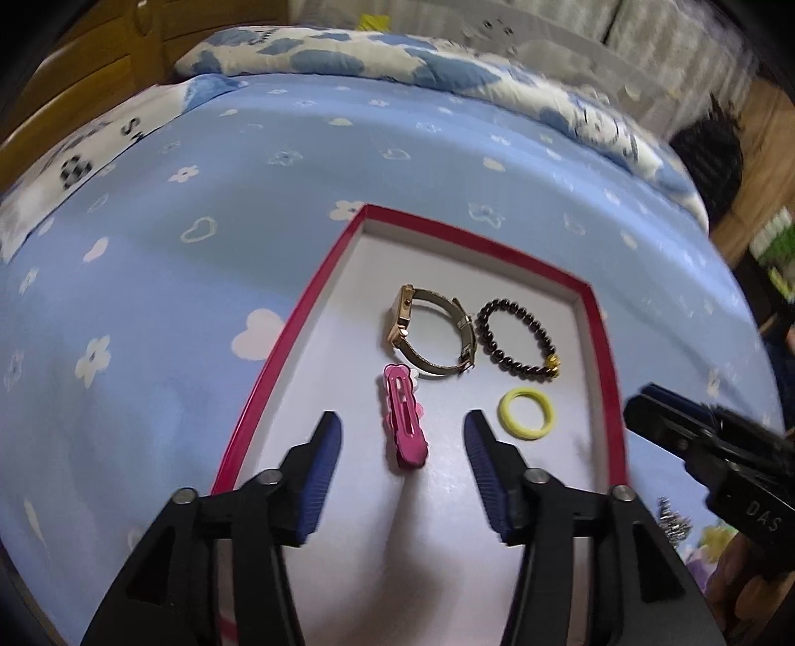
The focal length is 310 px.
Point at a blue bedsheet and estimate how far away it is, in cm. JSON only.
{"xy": [147, 301], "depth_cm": 17.5}
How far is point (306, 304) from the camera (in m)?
0.172
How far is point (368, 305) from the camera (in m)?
0.207
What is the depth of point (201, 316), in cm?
18.0
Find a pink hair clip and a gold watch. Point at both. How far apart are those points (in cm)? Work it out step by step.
Pink hair clip: pixel (404, 409), depth ≈ 16.1 cm
Gold watch: pixel (401, 310), depth ≈ 18.2 cm
Gap across the image ≈ 5.4 cm
Depth gap = 18.2 − 16.1 = 2.1 cm
Straight-line distance = √(gap across the image² + depth gap²) = √(5.4² + 2.1²) = 5.8 cm
